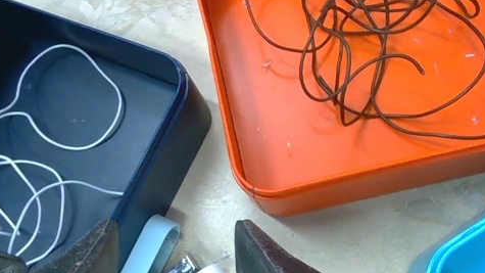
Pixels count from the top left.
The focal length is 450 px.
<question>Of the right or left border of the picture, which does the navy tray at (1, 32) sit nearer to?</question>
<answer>left</answer>
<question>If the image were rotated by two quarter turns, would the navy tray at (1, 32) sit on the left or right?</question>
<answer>right</answer>
